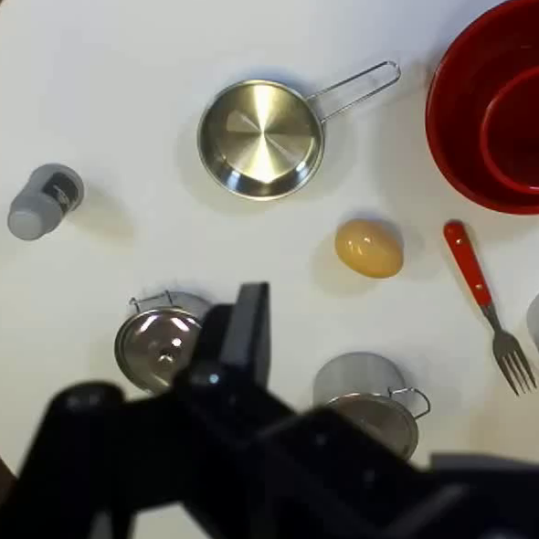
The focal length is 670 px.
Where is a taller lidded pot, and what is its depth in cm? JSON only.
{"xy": [364, 378], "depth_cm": 62.1}
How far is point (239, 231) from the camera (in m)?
0.599
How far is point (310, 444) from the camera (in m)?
0.092
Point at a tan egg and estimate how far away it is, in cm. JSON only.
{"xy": [368, 249], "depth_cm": 55.5}
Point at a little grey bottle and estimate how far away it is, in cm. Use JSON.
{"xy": [46, 202], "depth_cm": 53.1}
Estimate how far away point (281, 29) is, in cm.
51.8
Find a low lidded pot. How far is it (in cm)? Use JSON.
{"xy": [155, 353], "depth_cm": 61.2}
